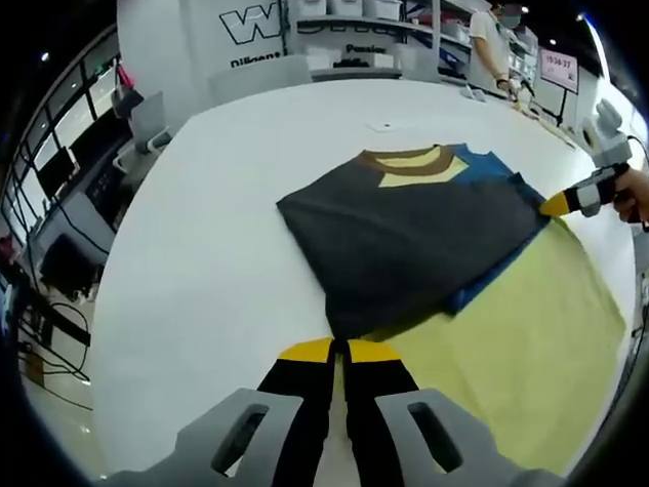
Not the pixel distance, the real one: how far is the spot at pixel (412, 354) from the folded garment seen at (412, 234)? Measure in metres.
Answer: 0.094m
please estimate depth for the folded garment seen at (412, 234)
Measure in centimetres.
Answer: 16.6cm
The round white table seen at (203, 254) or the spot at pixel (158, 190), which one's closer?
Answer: the round white table seen at (203, 254)
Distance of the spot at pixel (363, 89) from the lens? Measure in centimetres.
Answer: 56.3cm
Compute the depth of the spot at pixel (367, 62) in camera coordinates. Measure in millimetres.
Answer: 1642mm
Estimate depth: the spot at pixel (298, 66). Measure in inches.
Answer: 27.8in
